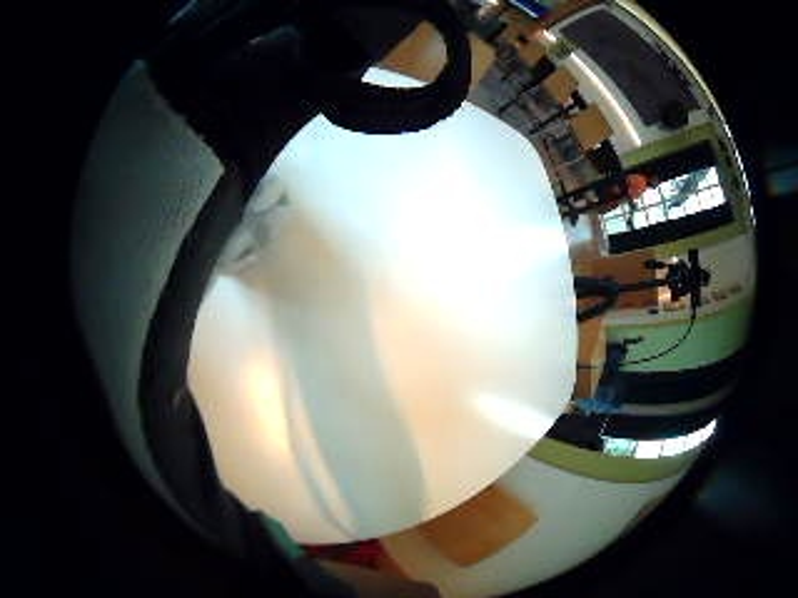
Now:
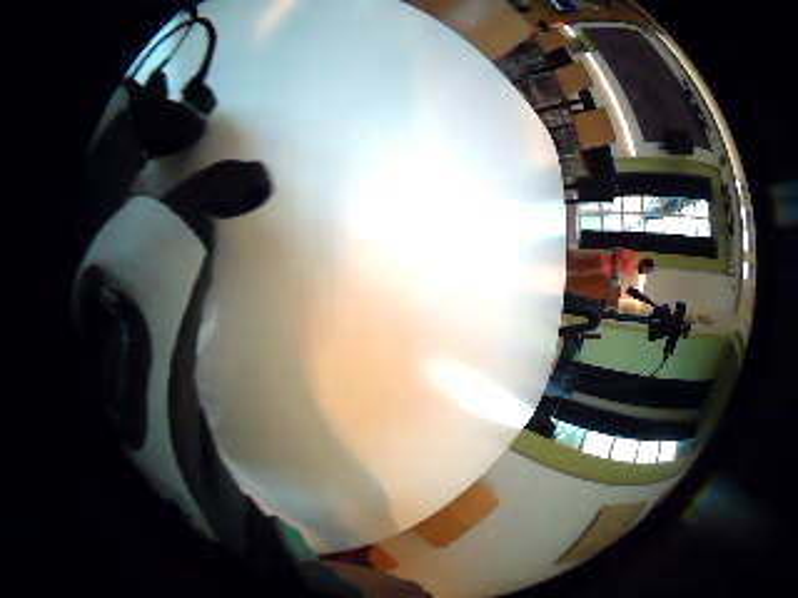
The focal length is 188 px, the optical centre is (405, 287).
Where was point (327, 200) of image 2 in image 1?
[333, 186]
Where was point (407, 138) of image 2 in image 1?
[369, 161]
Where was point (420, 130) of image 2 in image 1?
[375, 157]
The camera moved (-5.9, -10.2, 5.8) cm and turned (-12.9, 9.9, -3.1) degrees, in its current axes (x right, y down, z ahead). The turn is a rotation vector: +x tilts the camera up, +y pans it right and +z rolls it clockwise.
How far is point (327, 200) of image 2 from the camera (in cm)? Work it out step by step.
Same point in image 1: (333, 186)
Lens distortion: too large to triangulate
Depth ~ 6.3 cm
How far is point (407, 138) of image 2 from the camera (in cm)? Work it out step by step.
Same point in image 1: (369, 161)
Lens distortion: too large to triangulate
Depth ~ 7.5 cm
